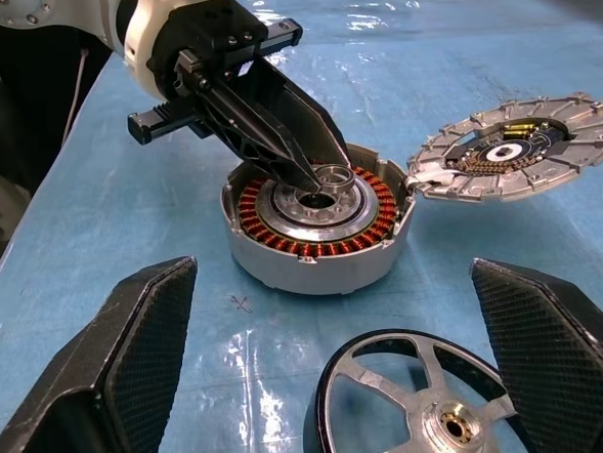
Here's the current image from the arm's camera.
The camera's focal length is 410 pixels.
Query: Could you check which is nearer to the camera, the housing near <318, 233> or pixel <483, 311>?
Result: Pixel <483, 311>.
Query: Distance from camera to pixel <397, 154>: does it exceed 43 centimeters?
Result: No.
